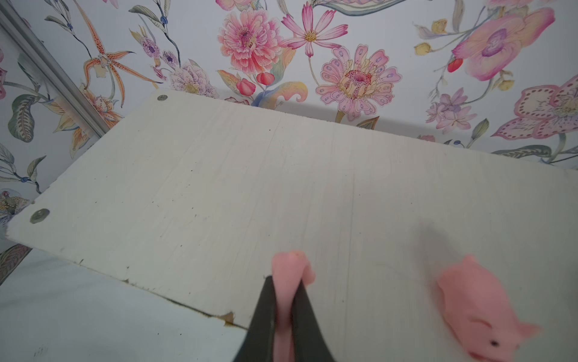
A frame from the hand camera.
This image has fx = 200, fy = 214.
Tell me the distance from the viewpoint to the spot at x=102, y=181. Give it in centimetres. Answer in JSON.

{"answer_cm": 18.4}

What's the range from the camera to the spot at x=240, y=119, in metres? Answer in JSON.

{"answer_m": 0.236}

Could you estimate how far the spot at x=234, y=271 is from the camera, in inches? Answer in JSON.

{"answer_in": 5.6}

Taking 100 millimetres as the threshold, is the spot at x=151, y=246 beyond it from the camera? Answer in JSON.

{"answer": true}

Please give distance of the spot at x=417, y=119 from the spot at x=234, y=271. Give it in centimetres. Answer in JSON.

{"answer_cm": 45.6}

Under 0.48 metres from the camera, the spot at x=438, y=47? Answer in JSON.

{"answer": true}

